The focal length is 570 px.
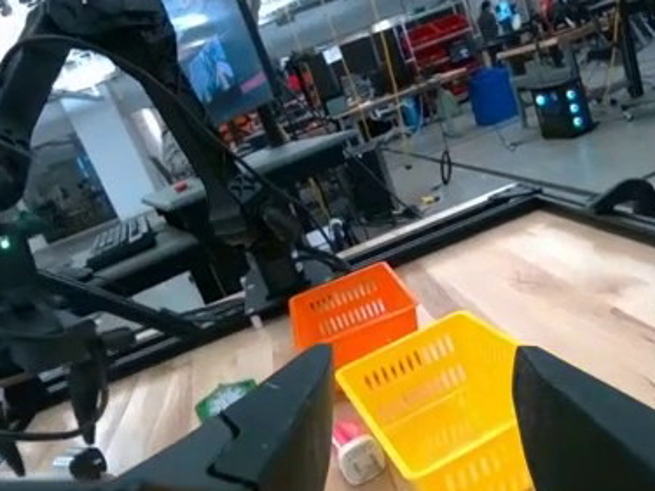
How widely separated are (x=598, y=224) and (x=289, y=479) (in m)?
0.656

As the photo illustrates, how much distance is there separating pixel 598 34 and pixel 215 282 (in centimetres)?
426.8

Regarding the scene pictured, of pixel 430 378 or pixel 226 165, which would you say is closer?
pixel 430 378

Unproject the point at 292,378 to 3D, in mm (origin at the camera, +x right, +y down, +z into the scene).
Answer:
(-5, 21, 89)

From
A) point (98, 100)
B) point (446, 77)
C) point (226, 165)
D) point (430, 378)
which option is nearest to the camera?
point (430, 378)

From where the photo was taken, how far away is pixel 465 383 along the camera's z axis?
0.430 meters

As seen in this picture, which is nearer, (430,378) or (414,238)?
(430,378)

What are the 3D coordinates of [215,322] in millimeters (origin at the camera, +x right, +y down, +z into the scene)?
(-147, 103, 765)

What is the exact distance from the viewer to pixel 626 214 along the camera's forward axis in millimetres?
616

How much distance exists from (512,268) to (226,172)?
1.170 feet

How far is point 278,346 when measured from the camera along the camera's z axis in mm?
659

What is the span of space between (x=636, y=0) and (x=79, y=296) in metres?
4.552

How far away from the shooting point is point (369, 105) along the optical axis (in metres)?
4.163

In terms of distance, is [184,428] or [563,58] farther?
[563,58]

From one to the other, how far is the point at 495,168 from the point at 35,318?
158.17 inches

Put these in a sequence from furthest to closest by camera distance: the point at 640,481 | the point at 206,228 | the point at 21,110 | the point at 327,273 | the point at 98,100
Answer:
the point at 98,100 > the point at 206,228 > the point at 327,273 > the point at 21,110 > the point at 640,481

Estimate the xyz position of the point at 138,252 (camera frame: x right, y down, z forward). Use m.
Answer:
(-0.410, 0.017, 1.282)

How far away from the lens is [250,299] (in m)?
0.789

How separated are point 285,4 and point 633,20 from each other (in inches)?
111.18

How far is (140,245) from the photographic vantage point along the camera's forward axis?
4.249 feet

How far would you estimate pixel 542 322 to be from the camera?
19.14 inches

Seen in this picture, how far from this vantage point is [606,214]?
0.632m

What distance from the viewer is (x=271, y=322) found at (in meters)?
0.752
